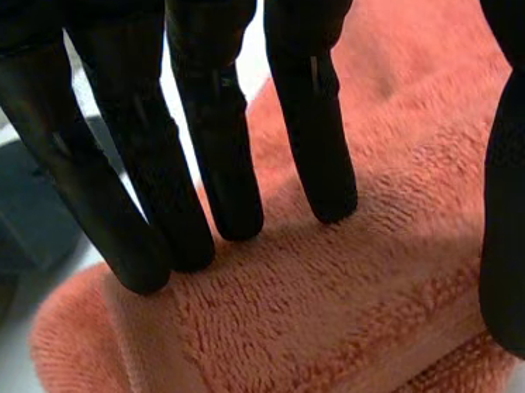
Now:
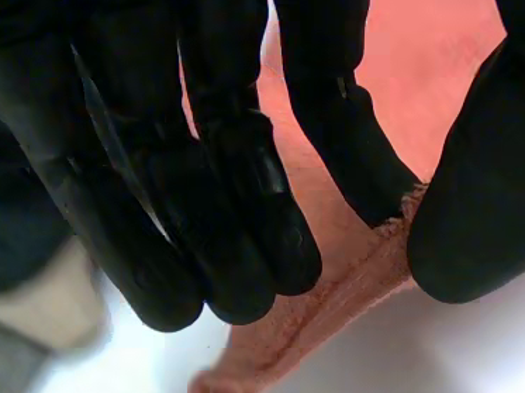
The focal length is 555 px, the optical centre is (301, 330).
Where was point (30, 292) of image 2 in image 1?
out of view
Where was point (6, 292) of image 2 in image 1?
out of view
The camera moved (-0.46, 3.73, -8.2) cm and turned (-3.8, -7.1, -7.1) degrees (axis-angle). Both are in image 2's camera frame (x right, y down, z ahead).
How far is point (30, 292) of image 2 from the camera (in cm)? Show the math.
Same point in image 1: out of view, so can't triangulate
Depth ≈ 26.9 cm
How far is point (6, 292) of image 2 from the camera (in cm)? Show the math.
Same point in image 1: out of view, so can't triangulate
Depth ≈ 26.4 cm
